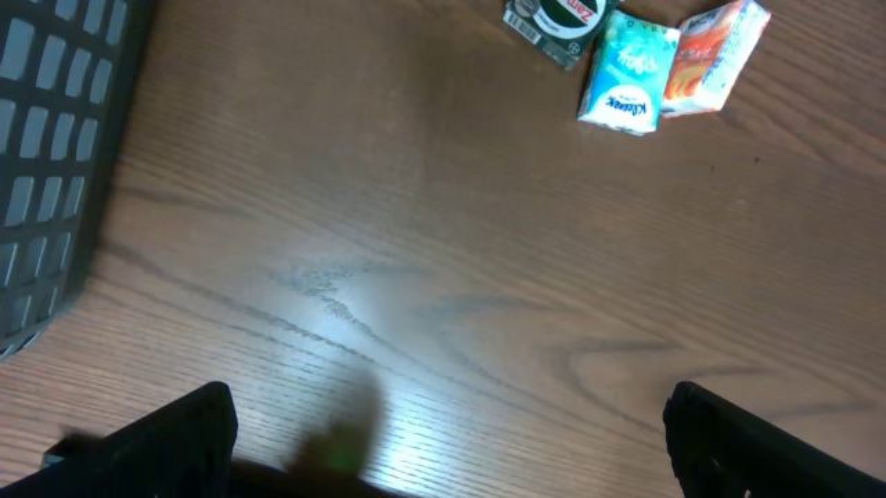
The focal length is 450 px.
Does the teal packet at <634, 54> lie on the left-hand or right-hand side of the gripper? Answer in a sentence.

Relative to the end effector, the teal packet at <634, 54> falls on the right.

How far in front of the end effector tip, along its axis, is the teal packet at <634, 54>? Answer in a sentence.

Along the tool axis, the teal packet at <634, 54> sits beyond the tool tip by 27.1 cm.

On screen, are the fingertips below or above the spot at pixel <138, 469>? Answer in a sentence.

In the frame, the fingertips are above the spot at pixel <138, 469>.

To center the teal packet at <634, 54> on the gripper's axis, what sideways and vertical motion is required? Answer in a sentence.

It's 13.3 cm right and 5.8 cm up in the gripper's frame.

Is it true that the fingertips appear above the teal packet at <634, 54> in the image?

No.

